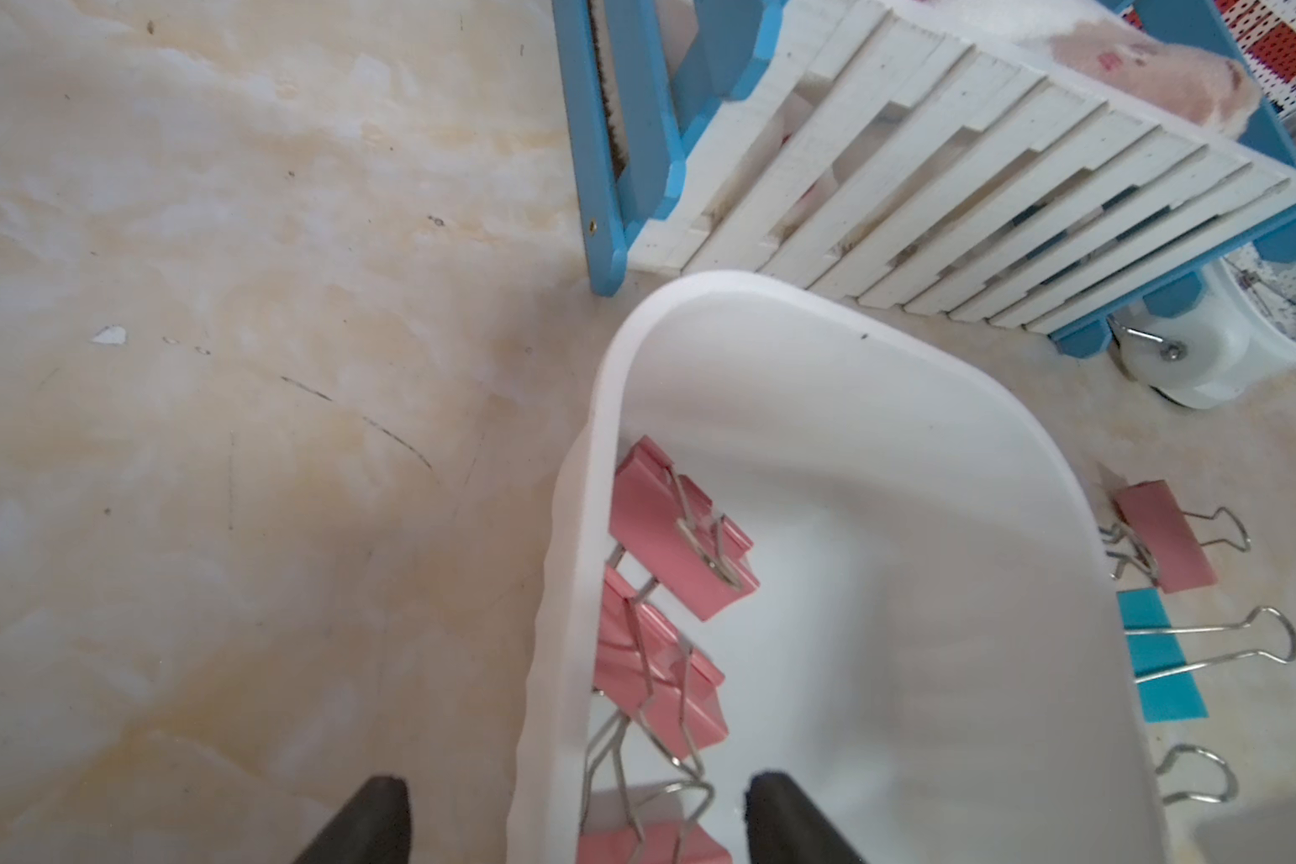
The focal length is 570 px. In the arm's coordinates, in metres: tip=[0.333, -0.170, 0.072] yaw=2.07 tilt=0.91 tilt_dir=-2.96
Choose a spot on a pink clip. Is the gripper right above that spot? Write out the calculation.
Pink clip: at (1163, 536)
Where the gripper would land: (569, 808)
Offset right in the picture ≈ 0.339 m
Offset up in the picture ≈ 0.093 m
Picture right, in the arm's axes = (cos(yaw), sin(yaw)) = (cos(2.07), sin(2.07)) = (-0.479, 0.878)
Picture up, in the arm's axes = (-sin(yaw), cos(yaw)) = (-0.878, -0.479)
Move = offset right * picture right + offset up * picture up = 0.339 * (-0.479, 0.878) + 0.093 * (-0.878, -0.479) = (-0.244, 0.253) m
Target = tip + move = (0.333, -0.170) + (-0.244, 0.253) = (0.089, 0.083) m
Length of the move = sqrt((-0.244)^2 + 0.253^2) = 0.351 m
Lined up (within 0.02 m)? 0.351 >= 0.02, so no
